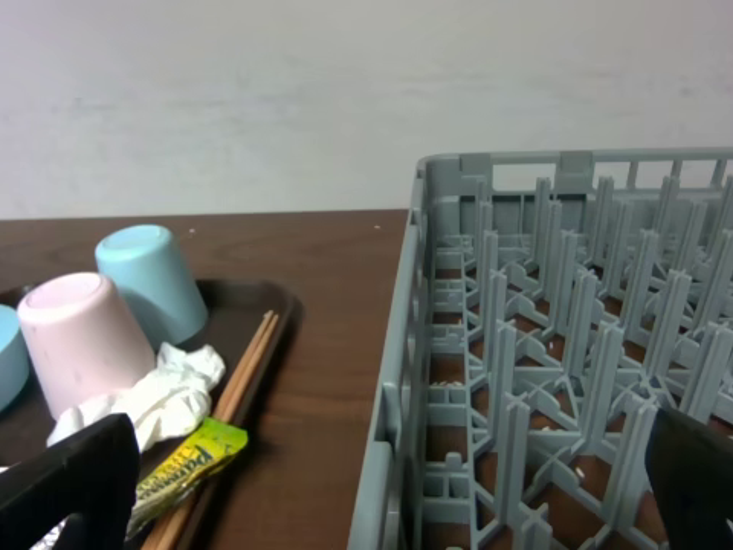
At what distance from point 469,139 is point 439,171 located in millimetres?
124

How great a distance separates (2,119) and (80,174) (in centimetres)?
10.2

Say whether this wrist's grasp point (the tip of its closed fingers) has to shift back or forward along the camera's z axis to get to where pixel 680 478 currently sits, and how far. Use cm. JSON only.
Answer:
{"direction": "back", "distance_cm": 1.7}

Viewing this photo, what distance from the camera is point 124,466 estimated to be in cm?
8.6

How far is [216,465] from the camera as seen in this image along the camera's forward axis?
279 mm

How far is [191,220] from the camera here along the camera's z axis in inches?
25.15

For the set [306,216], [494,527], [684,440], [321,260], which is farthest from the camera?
[306,216]

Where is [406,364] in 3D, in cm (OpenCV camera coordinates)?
(2.0, 4.3, 23.6)

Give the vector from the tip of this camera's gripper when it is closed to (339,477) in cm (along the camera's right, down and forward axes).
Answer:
(-2.1, 8.2, 19.3)

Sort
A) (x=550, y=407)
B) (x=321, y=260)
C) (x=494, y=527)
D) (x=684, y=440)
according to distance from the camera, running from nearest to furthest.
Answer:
(x=684, y=440) → (x=494, y=527) → (x=550, y=407) → (x=321, y=260)

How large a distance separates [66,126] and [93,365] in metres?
0.418

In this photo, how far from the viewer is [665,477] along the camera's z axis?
8.1 cm

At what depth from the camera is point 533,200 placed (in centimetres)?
46.8

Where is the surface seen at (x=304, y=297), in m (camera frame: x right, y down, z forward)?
(-0.056, 0.020, 0.459)

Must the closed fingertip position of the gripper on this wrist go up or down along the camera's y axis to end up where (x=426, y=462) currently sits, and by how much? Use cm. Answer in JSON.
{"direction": "down", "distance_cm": 7.0}

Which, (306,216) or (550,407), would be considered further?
(306,216)

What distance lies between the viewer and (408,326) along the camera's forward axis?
25.3 cm

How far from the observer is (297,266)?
511mm

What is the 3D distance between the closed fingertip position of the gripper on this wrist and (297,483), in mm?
215

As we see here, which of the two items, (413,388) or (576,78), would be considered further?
(576,78)

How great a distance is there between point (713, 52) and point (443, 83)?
0.280 m

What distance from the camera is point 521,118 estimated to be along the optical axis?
1.783 ft

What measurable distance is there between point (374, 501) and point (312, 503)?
0.128 m

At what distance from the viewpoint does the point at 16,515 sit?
6.4 centimetres

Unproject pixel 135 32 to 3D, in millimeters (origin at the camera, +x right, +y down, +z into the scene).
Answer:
(-252, -264, 551)

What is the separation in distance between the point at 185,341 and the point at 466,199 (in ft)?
0.935
